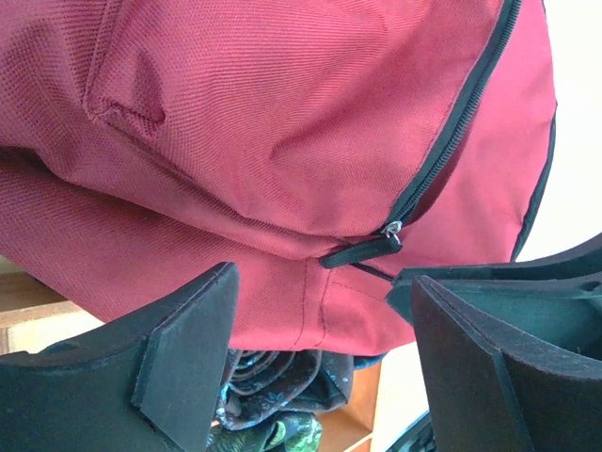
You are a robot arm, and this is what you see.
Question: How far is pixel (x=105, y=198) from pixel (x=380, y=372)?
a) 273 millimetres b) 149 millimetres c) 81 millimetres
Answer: a) 273 millimetres

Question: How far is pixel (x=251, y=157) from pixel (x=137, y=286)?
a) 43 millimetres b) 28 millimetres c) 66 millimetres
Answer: c) 66 millimetres

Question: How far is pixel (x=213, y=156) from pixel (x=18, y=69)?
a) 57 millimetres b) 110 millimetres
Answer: a) 57 millimetres

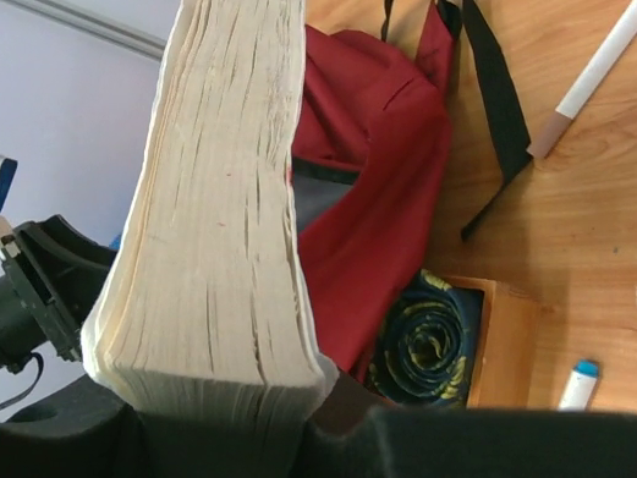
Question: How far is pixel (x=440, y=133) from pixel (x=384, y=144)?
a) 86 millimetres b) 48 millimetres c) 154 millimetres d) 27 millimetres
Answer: b) 48 millimetres

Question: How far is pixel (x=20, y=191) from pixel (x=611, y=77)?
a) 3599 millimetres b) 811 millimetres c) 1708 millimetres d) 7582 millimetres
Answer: b) 811 millimetres

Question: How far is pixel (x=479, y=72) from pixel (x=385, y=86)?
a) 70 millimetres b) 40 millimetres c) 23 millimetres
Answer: a) 70 millimetres

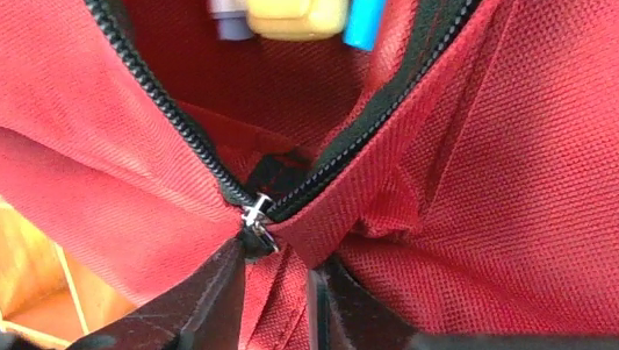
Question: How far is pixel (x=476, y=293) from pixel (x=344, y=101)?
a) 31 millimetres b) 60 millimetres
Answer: b) 60 millimetres

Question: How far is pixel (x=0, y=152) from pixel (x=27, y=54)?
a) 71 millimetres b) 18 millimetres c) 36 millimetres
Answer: a) 71 millimetres

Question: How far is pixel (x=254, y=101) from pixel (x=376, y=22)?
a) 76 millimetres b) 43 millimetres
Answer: b) 43 millimetres

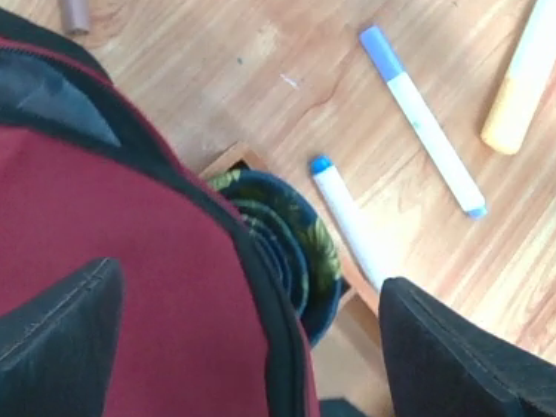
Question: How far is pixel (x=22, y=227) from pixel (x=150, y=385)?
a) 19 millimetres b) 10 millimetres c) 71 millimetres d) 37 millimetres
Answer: c) 71 millimetres

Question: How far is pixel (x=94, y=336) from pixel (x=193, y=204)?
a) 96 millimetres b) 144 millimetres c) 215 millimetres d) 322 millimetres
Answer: a) 96 millimetres

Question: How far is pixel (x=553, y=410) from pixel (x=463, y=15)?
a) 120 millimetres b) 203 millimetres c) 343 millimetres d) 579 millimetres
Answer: c) 343 millimetres

